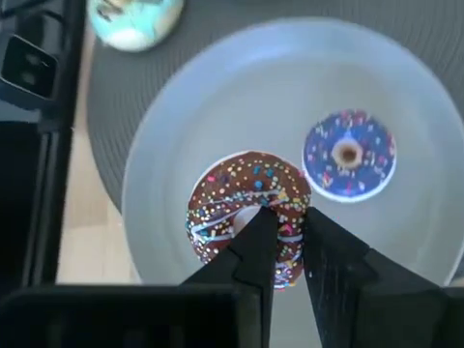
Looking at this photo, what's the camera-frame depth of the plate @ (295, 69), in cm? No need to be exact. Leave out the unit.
20
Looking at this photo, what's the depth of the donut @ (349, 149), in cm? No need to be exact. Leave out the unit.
17
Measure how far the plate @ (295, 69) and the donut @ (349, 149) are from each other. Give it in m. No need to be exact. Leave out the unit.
0.07
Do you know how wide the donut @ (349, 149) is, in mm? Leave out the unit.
47
